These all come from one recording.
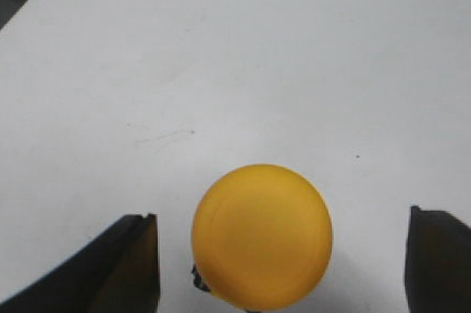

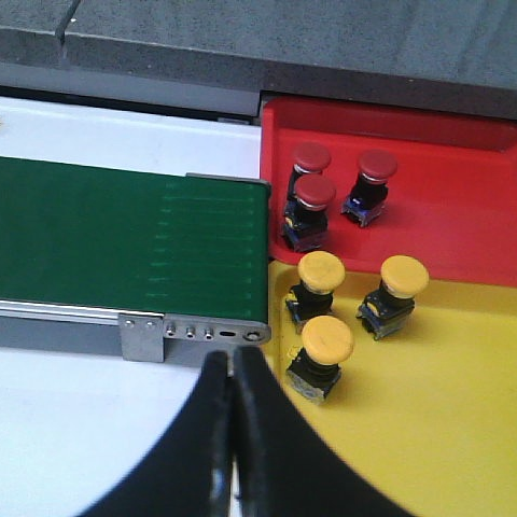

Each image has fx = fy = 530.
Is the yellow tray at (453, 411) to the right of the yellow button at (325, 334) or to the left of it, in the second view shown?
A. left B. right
B.
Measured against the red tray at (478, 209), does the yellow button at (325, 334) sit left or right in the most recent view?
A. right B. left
B.
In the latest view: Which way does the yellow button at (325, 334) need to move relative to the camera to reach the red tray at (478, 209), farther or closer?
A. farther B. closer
A.
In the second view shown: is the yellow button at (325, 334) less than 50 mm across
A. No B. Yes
B.
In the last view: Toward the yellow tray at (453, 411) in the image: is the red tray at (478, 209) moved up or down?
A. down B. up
A.
